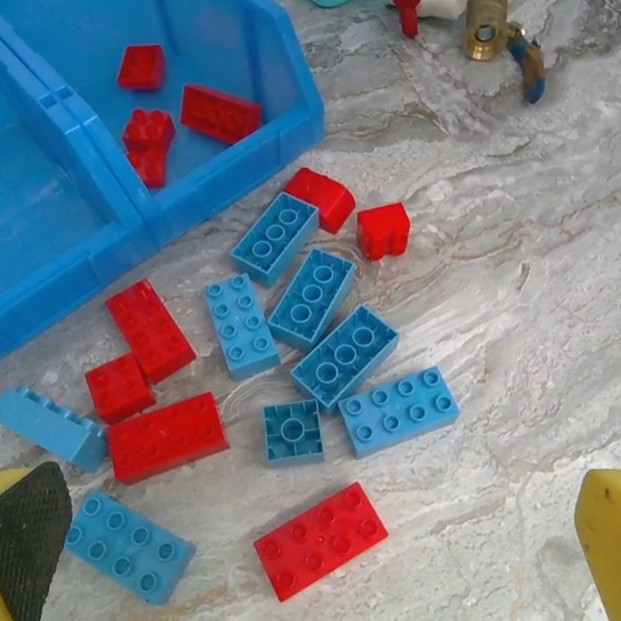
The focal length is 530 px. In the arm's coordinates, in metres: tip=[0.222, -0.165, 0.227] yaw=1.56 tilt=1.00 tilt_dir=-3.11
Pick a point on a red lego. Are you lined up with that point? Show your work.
Red lego: pixel (343, 527)
Where the gripper would land, going straight down: (343, 579)
Gap right in the picture ~ 0.001 m
Gap up in the picture ~ 0.023 m
Picture right, in the arm's axes = (cos(yaw), sin(yaw)) = (cos(1.56), sin(1.56)) = (0.011, 1.000)
Picture up, in the arm's axes = (-sin(yaw), cos(yaw)) = (-1.000, 0.011)
Move = gap right * picture right + gap up * picture up = 0.001 * (0.011, 1.000) + 0.023 * (-1.000, 0.011) = (-0.023, 0.001) m
New position = tip + move = (0.222, -0.165) + (-0.023, 0.001) = (0.199, -0.164) m
Length of the move = sqrt((-0.023)**2 + 0.001**2) = 0.023 m
Lined up (within 0.02 m)? 0.023 >= 0.02, so no
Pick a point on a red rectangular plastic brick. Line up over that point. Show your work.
Red rectangular plastic brick: pixel (159, 344)
Where the gripper would land, going straight down: (343, 579)
Gap right in the picture ~ -0.111 m
Gap up in the picture ~ 0.130 m
Picture right, in the arm's axes = (cos(yaw), sin(yaw)) = (cos(1.56), sin(1.56)) = (0.011, 1.000)
Picture up, in the arm's axes = (-sin(yaw), cos(yaw)) = (-1.000, 0.011)
Move = gap right * picture right + gap up * picture up = -0.111 * (0.011, 1.000) + 0.130 * (-1.000, 0.011) = (-0.131, -0.110) m
New position = tip + move = (0.222, -0.165) + (-0.131, -0.110) = (0.091, -0.275) m
Length of the move = sqrt((-0.131)**2 + (-0.110)**2) = 0.171 m
Lined up before moving (within 0.02 m)? 0.171 >= 0.02, so no
